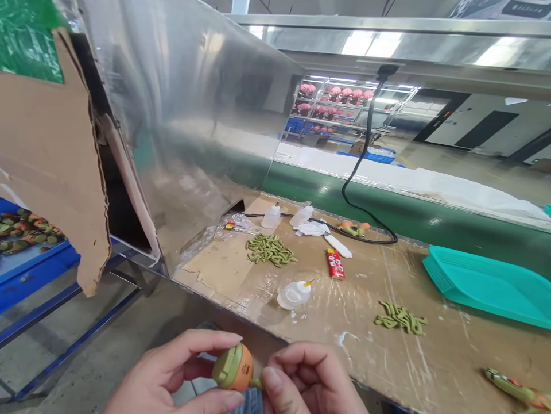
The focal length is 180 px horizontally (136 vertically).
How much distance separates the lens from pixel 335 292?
378mm

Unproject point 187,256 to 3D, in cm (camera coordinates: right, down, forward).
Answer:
(-15.8, 11.9, 30.1)

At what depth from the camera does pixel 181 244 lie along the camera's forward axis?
256 millimetres

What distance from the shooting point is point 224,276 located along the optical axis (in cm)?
32.5

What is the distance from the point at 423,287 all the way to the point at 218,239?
46.1 centimetres

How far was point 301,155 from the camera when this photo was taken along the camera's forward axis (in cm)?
108.2

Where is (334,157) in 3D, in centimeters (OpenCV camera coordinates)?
(35.1, -40.4, 120.2)

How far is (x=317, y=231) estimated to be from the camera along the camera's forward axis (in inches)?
19.63

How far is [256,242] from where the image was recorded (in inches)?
16.05

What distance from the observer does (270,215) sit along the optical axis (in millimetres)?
446

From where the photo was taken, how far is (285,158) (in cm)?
97.3

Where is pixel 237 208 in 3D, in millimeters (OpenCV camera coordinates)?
(-105, 6, 483)

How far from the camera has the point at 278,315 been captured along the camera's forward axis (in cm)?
30.3
